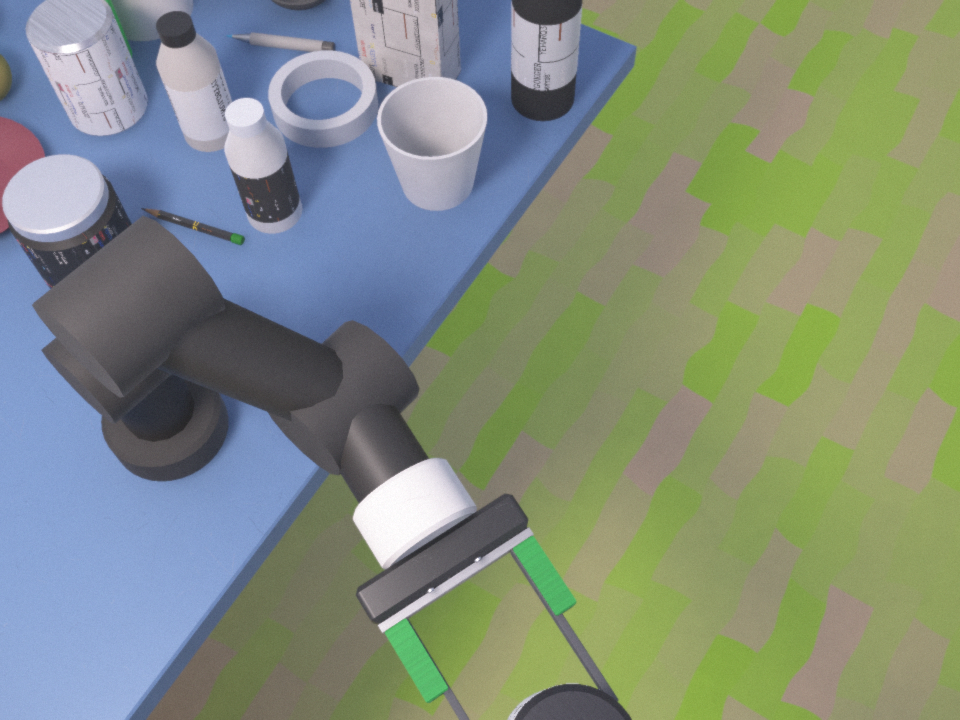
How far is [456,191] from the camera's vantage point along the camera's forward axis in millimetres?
896

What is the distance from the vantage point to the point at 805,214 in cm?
177.0

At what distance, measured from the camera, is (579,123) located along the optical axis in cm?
97.0

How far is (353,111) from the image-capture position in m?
0.95

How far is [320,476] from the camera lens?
811 mm

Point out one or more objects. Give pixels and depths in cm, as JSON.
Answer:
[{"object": "bottle", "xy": [193, 82], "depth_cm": 88.4}]

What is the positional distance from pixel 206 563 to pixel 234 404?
0.13 metres

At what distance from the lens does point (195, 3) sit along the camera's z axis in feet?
3.46

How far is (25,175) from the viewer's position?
0.82 m

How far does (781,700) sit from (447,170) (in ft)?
2.96

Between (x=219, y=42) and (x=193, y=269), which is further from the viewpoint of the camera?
(x=219, y=42)

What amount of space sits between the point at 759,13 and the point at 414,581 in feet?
5.59

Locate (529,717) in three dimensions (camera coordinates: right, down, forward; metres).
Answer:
(0.027, 0.192, 0.560)

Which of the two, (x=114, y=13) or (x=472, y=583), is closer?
(x=114, y=13)

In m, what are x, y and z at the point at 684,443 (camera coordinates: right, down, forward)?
(0.307, 0.126, 1.563)

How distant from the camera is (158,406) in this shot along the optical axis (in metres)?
0.74

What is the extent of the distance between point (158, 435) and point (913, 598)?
110.8 cm
